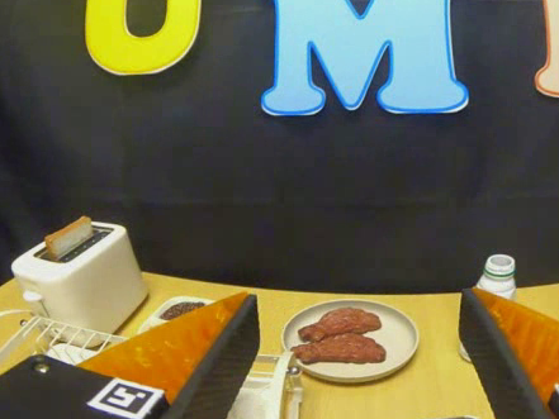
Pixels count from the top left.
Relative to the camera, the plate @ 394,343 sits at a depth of 58.1 centimetres.
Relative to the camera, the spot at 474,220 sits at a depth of 66.7 centimetres.
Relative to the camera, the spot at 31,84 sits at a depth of 76.4 centimetres.
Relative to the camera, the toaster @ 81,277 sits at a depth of 56.7 centimetres.
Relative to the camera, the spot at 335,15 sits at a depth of 59.4 centimetres.
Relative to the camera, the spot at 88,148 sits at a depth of 78.6 centimetres.
